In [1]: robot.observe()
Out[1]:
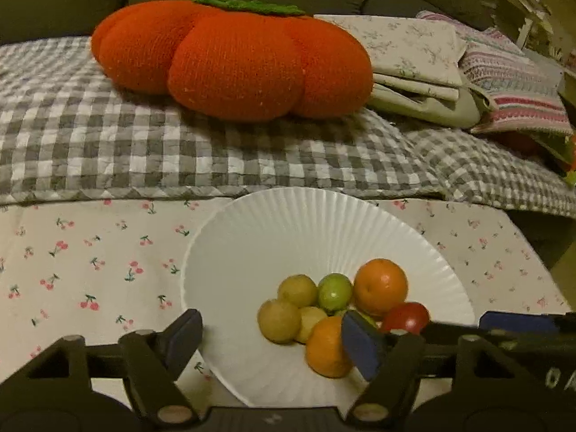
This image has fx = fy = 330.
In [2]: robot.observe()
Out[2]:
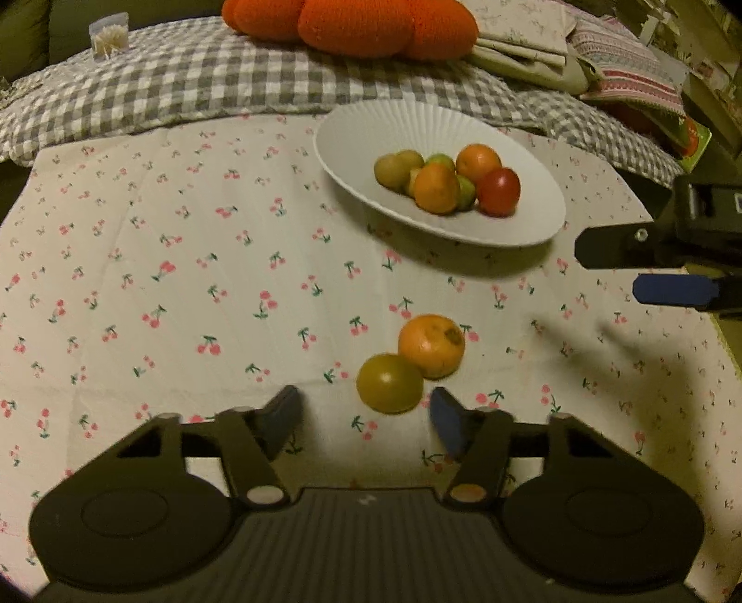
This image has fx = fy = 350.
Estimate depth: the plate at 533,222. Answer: The depth is 241 mm.
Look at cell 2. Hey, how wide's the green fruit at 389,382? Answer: Somewhere near 34 mm.
